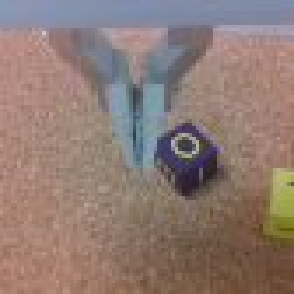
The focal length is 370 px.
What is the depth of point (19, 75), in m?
0.364
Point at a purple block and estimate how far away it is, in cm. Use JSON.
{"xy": [183, 155], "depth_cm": 25.9}
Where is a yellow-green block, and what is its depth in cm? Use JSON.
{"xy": [278, 222], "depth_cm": 23.6}
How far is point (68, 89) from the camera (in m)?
0.348
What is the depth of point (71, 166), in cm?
30.2
